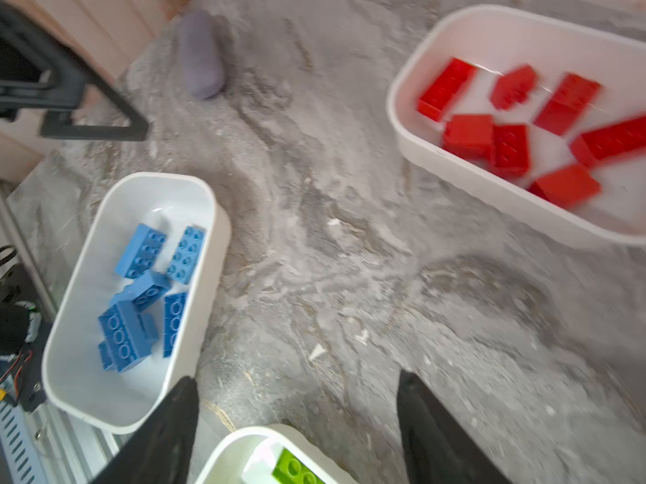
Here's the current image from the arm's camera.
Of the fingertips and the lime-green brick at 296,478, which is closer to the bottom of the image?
The lime-green brick at 296,478 is closer to the bottom edge than the fingertips.
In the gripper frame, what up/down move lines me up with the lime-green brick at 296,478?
The up/down move of the end effector in its own frame that lines it up with the lime-green brick at 296,478 is 22.8 centimeters down.
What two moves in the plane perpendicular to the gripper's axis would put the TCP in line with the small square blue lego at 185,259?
Shift 12.9 centimeters to the left and 12.3 centimeters down.
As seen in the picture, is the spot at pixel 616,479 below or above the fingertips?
In the picture, the spot at pixel 616,479 is below the fingertips.
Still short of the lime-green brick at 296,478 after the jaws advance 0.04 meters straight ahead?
Yes.
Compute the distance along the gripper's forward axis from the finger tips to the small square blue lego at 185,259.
Looks like 25.3 centimeters.
